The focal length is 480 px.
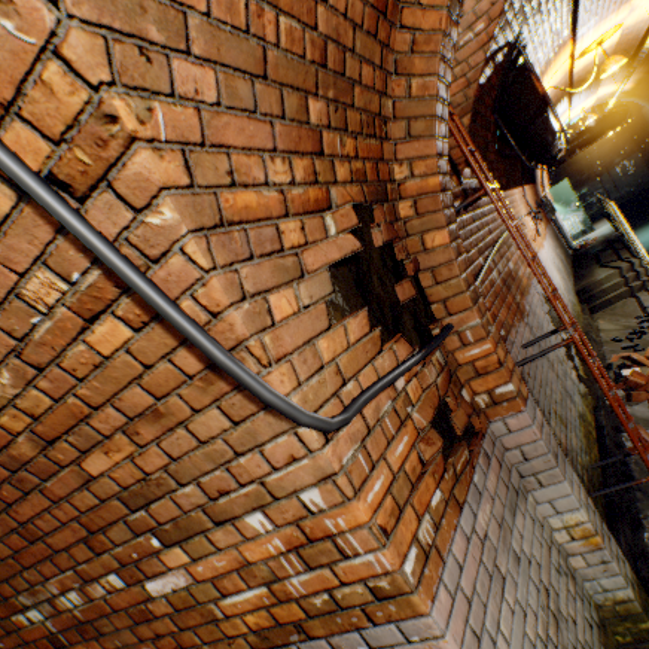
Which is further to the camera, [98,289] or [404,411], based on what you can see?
[404,411]

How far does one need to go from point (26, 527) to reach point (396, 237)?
203 centimetres

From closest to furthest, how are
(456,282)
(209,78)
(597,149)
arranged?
(209,78), (456,282), (597,149)

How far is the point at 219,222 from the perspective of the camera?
4.00 ft

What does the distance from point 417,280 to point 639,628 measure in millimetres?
2377

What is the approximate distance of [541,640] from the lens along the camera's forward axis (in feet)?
6.09

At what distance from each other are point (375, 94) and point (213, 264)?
4.51ft

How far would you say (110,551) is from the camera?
1969mm

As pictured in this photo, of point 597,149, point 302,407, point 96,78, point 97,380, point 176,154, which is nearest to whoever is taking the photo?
point 96,78

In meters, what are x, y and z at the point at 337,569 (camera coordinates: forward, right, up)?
(1.50, 0.05, -0.80)

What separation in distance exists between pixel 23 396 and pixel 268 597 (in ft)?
3.51

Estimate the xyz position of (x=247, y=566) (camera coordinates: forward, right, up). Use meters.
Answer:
(1.68, -0.27, -0.87)

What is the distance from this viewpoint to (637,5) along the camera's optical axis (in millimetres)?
7218

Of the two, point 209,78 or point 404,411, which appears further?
point 404,411

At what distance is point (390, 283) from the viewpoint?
213 cm

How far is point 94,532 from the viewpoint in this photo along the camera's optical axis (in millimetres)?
1953

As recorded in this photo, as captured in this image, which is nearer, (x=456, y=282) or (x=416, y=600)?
(x=416, y=600)

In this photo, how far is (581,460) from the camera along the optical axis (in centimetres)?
378

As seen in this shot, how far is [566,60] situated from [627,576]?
842cm

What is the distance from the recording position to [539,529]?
7.90 feet

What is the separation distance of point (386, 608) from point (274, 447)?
0.66 m

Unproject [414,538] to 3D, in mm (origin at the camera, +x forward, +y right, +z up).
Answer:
(1522, 305, -719)

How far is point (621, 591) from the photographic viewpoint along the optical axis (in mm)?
2433
